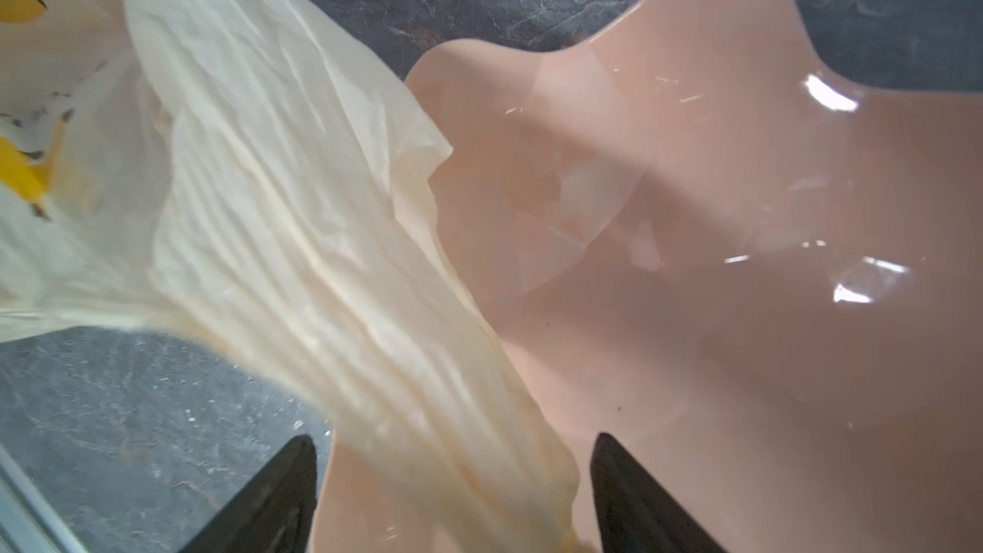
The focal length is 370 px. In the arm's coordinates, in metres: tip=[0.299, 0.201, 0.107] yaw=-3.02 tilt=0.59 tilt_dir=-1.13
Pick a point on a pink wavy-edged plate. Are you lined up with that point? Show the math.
Pink wavy-edged plate: pixel (730, 196)
Spot straight below the gripper: (486, 376)
Offset right in the image ≈ 0.101 m
Offset up in the image ≈ 0.074 m
Image right, in the arm's axes = (cos(yaw), sin(yaw)) = (cos(-3.02), sin(-3.02)) = (-0.993, -0.121)
Image up, in the arm's axes = (-sin(yaw), cos(yaw)) = (0.121, -0.993)
Move = offset right × image right + offset up × image up = 0.101 × (-0.993, -0.121) + 0.074 × (0.121, -0.993) = (-0.091, -0.086) m
Target = tip + move = (0.299, 0.201) + (-0.091, -0.086) = (0.208, 0.115) m
Distance to move = √((-0.091)² + (-0.086)²) = 0.125 m
Lined up (within 0.02 m)? 0.125 ≥ 0.02, so no
